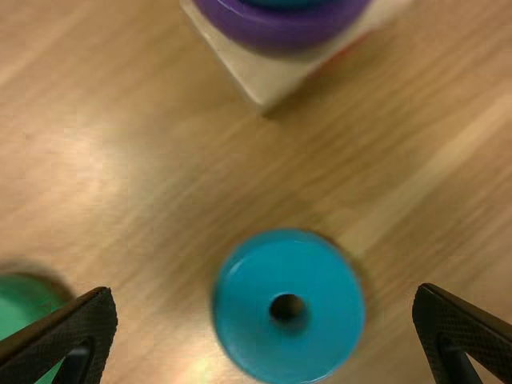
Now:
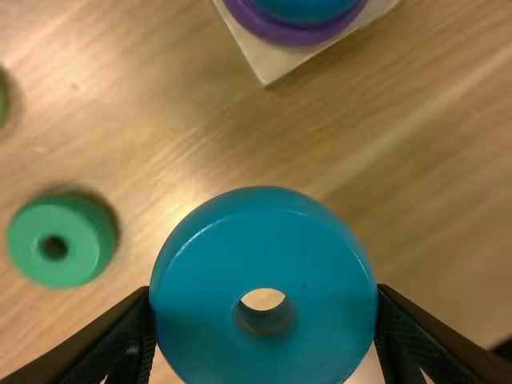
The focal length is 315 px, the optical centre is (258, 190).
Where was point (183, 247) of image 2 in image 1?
moved
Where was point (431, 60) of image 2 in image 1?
[474, 62]
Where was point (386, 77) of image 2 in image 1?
[419, 88]
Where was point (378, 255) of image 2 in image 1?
hidden
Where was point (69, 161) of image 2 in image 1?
[16, 232]
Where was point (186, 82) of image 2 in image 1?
[164, 119]
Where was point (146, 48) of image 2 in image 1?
[115, 85]
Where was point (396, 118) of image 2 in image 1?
[443, 138]
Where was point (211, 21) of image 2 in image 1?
[191, 47]
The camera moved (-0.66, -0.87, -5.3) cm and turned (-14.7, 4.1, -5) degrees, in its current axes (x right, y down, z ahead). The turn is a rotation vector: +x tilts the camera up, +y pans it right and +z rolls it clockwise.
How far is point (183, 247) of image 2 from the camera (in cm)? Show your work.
In image 1: it moved, so can't triangulate
Depth by eye ≈ 7.4 cm
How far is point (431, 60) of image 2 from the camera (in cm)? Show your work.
In image 1: (474, 62)
Lens distortion: small
Without the rotation = (474, 62) rotated by (14.7, -4.1, 5) degrees = (484, -14)
Shift in y = -14 − 60 = -74 px
Pixels from centre = -14 − 190 = -204 px
Depth = (focal length × move down − pixels from centre × move ahead) / shift = (315 × (-0.87) − (-204) × (-5.3)) / (-74) = (-274.05 − 1081.2) / (-74) = -1355.25 / (-74) = 18.3 cm
